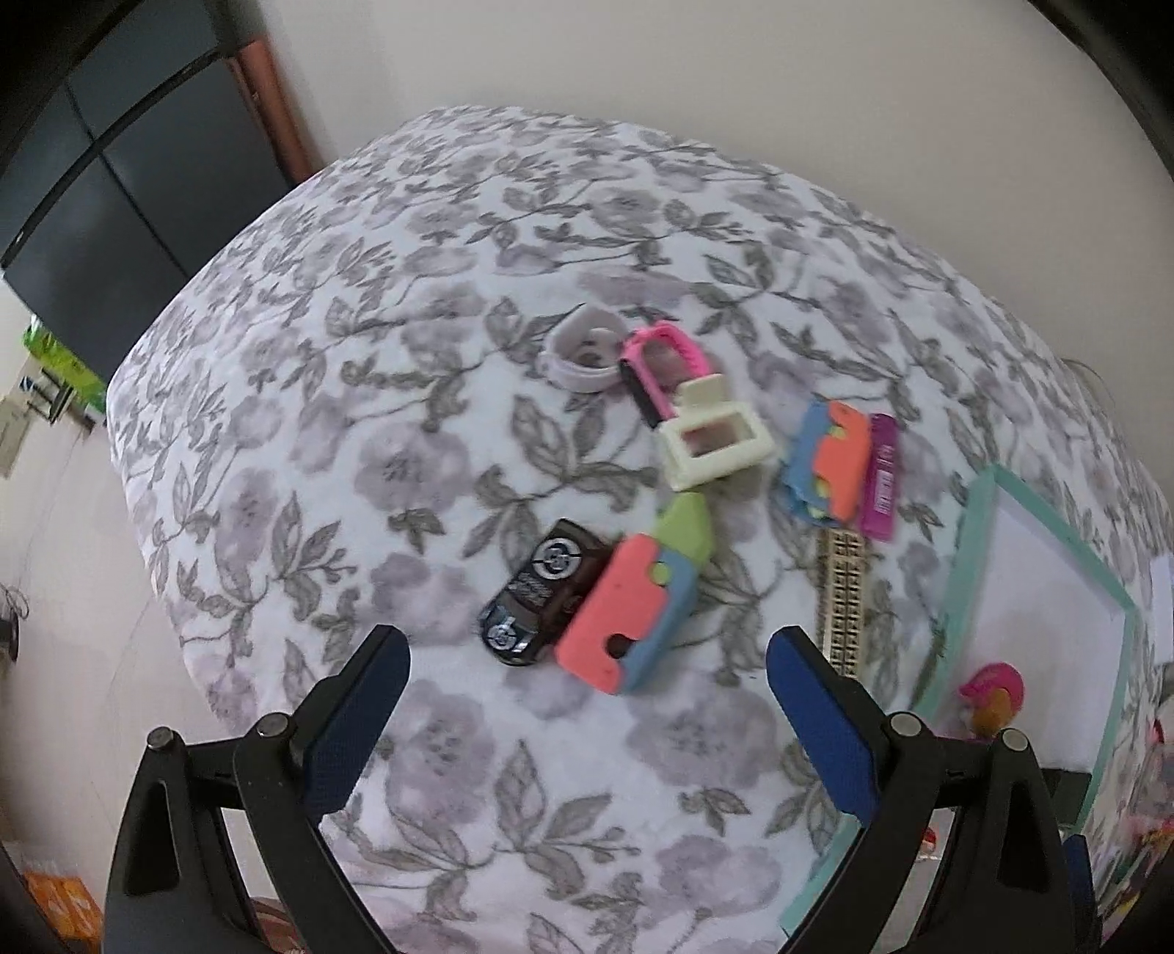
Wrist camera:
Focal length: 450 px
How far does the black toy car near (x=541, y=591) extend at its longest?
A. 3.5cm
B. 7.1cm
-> B.
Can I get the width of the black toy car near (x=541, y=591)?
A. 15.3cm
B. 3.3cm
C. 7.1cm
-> B.
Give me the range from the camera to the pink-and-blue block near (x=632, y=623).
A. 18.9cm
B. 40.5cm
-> A.
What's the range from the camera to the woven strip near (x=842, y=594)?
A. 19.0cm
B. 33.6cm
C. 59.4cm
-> A.
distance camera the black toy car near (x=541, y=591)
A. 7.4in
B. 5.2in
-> A.
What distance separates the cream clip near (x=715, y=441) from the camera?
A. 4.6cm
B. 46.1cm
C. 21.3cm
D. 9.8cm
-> C.
